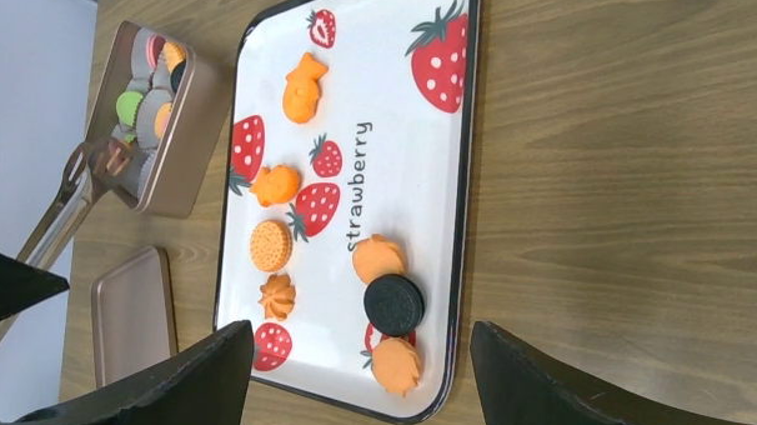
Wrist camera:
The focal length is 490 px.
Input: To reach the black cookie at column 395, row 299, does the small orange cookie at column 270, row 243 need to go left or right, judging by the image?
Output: Right.
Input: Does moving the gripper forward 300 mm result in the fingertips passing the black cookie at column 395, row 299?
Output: Yes.
